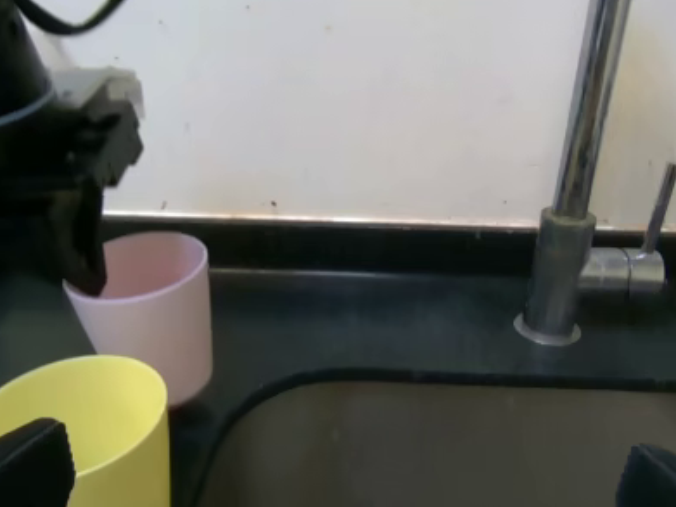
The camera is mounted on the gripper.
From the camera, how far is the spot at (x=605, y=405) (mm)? 374 mm
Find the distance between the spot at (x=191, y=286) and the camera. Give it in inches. 11.8 in
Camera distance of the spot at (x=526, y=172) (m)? 0.472 m
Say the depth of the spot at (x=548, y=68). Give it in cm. 43.8 cm
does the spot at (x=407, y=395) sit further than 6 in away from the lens yes
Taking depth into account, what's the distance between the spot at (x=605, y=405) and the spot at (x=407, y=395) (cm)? 13.4 cm
